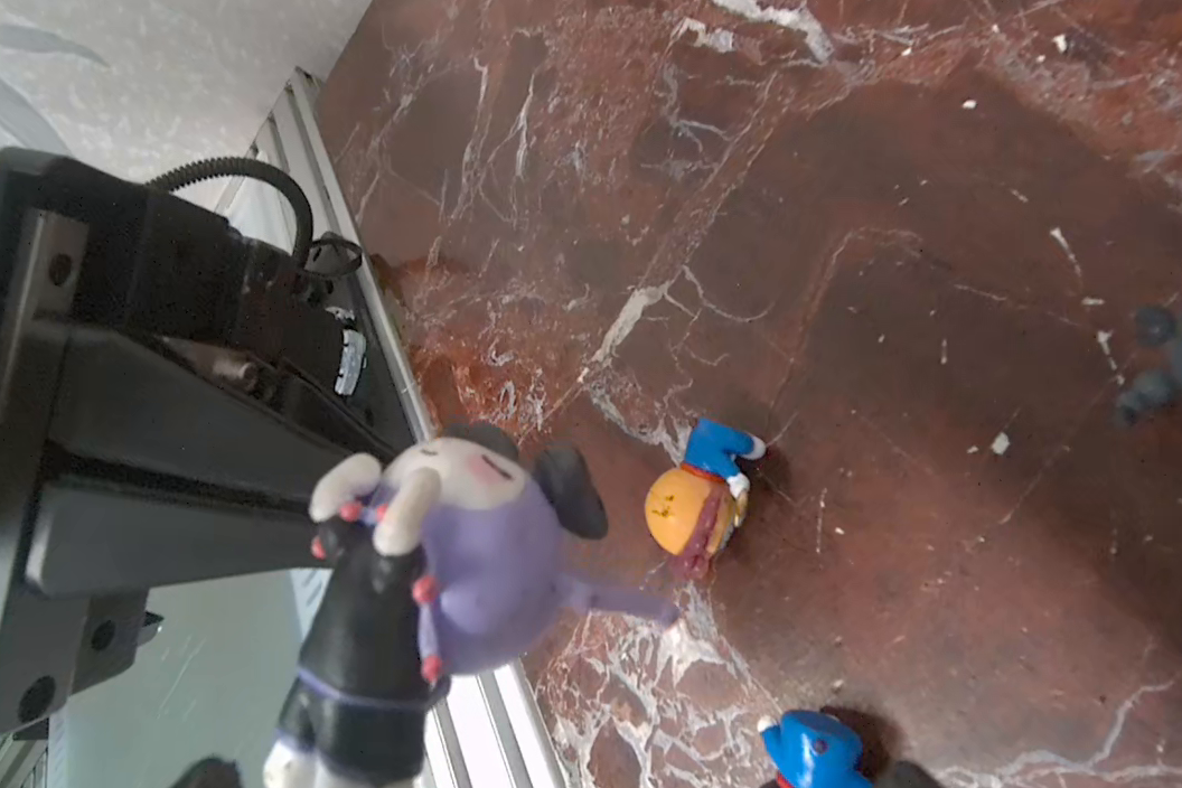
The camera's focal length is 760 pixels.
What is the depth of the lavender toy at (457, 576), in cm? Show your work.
Real size ≈ 5.4 cm
Edges: (289, 693), (591, 483)
Apparent size = √((591 − 289)² + (693 − 483)²) = 368 px
Depth = focal length × real size / apparent size = 760 × 5.4 / 368 = 11.2 cm
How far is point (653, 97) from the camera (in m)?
0.329
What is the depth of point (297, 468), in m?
0.138
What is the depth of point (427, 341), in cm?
40.3
